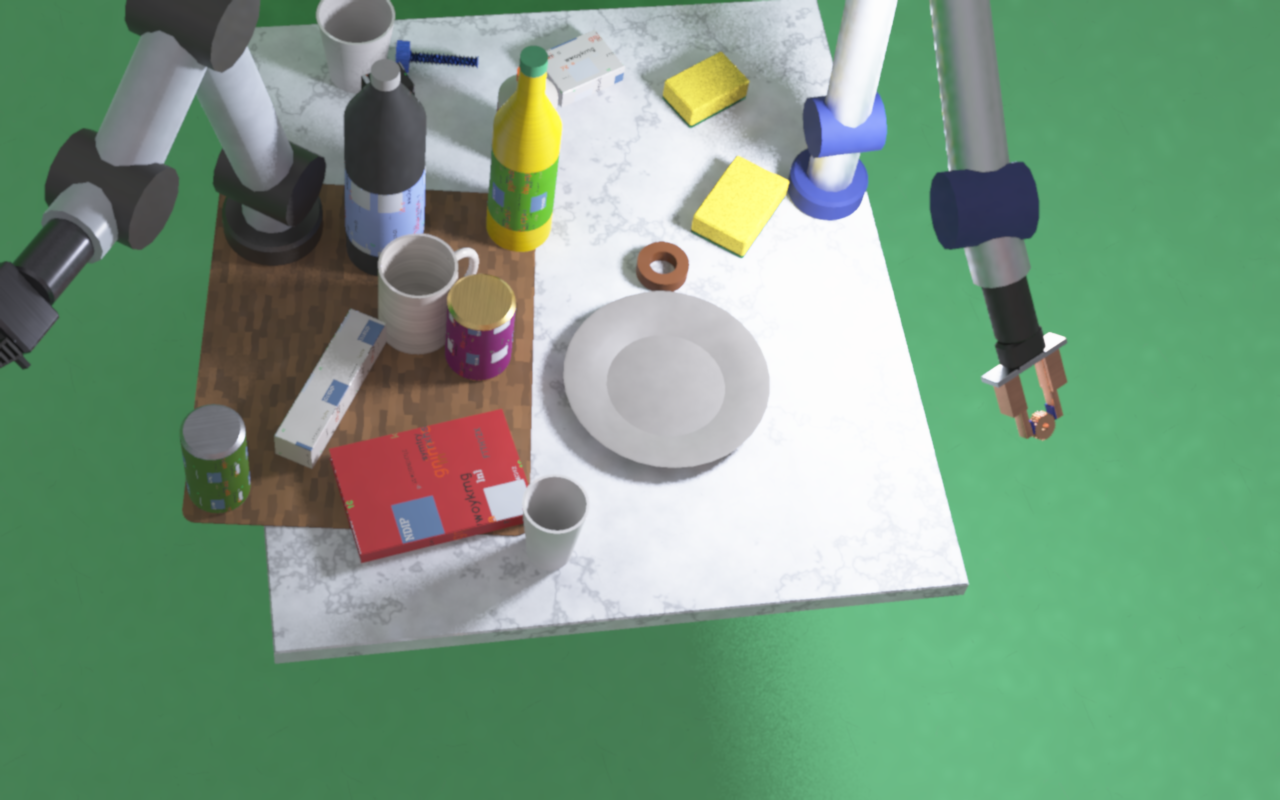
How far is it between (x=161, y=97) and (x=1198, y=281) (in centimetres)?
202.1

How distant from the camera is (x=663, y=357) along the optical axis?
2491 millimetres

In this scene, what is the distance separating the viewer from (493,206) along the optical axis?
8.209 feet

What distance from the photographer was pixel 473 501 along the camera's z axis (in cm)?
234.8

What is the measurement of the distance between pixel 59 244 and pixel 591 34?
0.879 meters

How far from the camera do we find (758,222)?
256.6cm

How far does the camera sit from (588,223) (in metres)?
2.584

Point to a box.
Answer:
(330, 388)

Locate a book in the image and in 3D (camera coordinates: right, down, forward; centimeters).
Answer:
[430,485], at (-22.4, 9.1, 235.3)

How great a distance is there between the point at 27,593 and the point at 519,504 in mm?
1030

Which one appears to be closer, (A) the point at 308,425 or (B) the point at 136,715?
(A) the point at 308,425

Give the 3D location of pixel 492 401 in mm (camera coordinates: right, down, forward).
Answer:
(-163, 2, 2439)

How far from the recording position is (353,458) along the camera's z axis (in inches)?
92.93

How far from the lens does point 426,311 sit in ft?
7.846

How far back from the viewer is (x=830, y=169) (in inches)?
101.01

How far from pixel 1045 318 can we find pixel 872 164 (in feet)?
1.276

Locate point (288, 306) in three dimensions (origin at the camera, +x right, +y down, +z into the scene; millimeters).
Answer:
(-396, -105, 2478)

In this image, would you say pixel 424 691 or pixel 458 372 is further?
pixel 424 691

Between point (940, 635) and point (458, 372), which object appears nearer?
point (458, 372)
